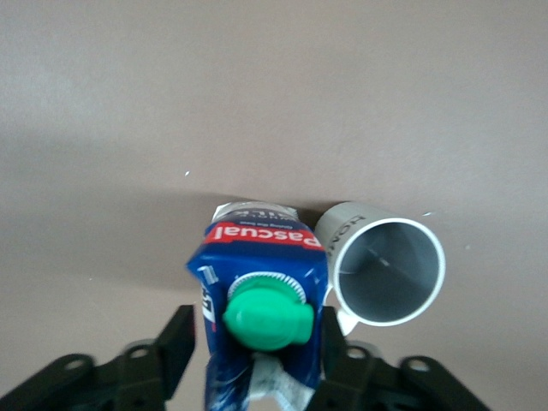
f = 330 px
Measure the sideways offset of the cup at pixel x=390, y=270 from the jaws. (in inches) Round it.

right 4 inches

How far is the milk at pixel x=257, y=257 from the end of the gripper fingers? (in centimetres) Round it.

about 5 centimetres

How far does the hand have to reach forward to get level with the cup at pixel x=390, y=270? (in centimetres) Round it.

about 14 centimetres

